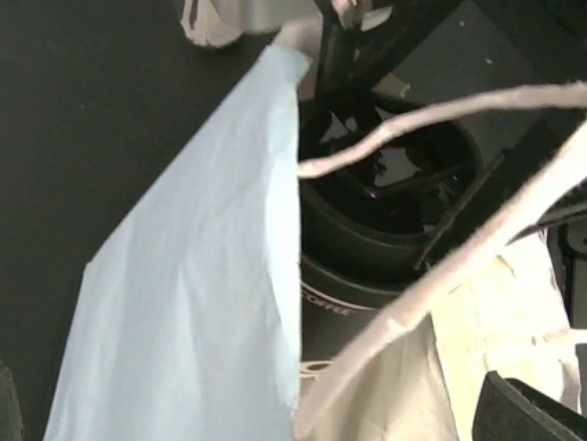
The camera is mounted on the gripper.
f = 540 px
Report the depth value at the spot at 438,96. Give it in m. The spot at 438,96 sits about 0.517 meters away.
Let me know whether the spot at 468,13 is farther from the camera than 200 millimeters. Yes.
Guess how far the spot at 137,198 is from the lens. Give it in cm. Around 48.7 centimeters.
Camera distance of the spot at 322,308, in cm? Roughly 19.1 centimeters.
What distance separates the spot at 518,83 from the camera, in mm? Somewhere near 518 millimeters.
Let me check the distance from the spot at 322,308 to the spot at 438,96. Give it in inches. approx 14.9 inches
